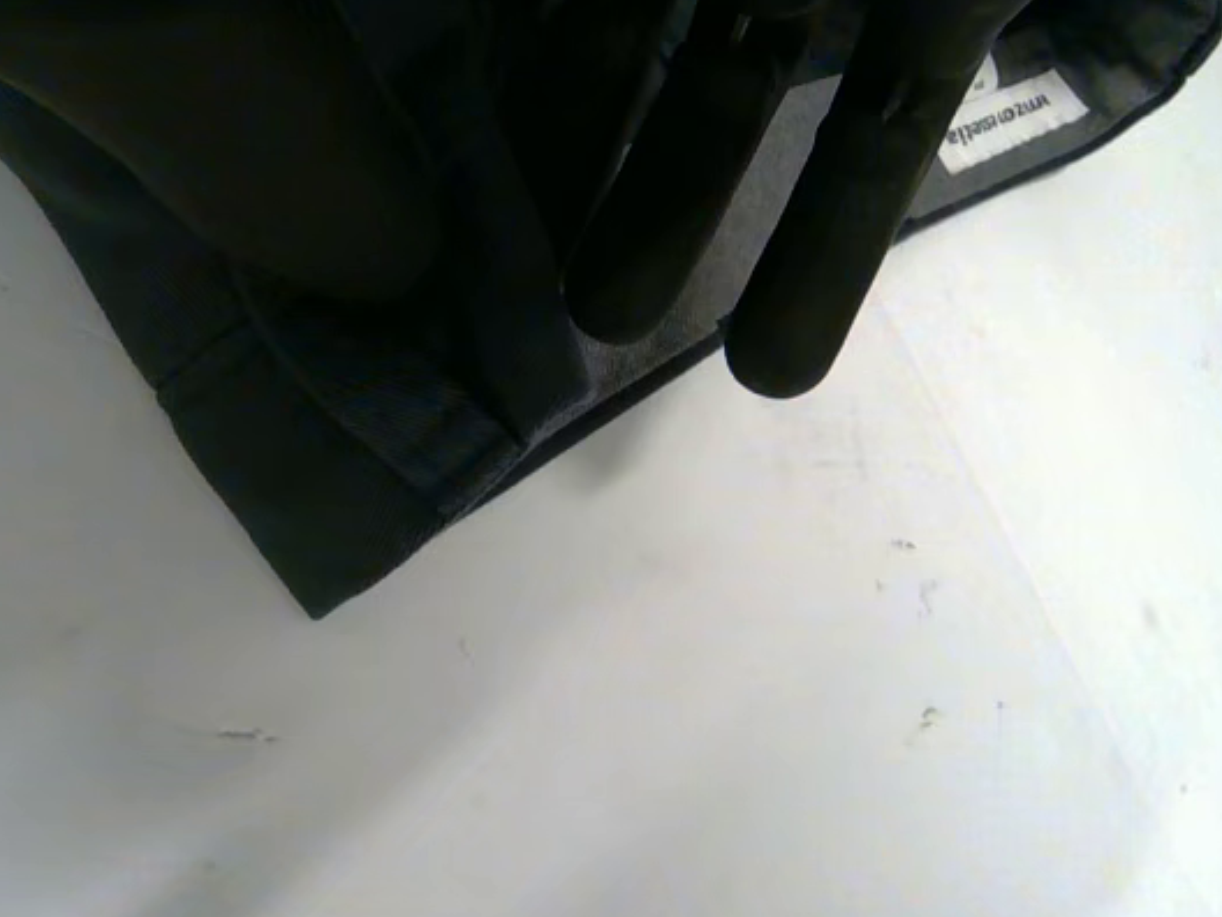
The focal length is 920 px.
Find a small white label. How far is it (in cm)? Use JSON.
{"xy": [1017, 114], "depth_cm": 26.6}
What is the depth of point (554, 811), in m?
0.138
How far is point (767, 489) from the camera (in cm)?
17.9
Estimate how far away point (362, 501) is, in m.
0.123
